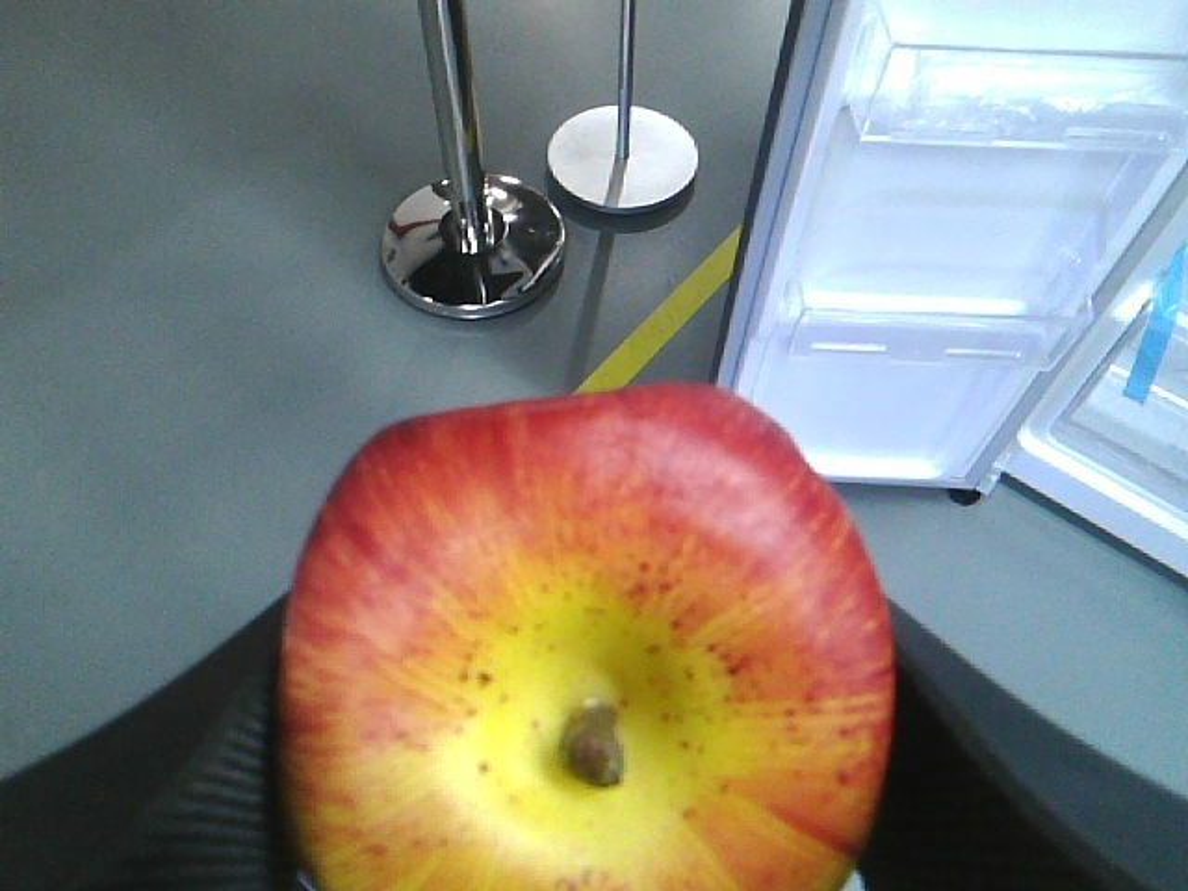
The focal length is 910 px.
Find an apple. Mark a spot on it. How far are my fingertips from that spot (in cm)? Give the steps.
Where the fingertips would meet: at (592, 640), depth: about 12.0 cm
Apple: at (585, 632), depth: about 9.3 cm
Ahead = object depth - fingertip depth = 9.3 - 12.0 = -2.7 cm
Right of the fingertips: about -0.1 cm
Down from the fingertips: about -0.8 cm
Distance = sqrt(ahead^2 + right^2 + down^2) = sqrt((-2.7)^2 + (-0.1)^2 + (-0.8)^2) = 2.8 cm
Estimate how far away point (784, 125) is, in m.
0.788
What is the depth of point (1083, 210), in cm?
84.5
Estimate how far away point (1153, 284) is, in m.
1.021
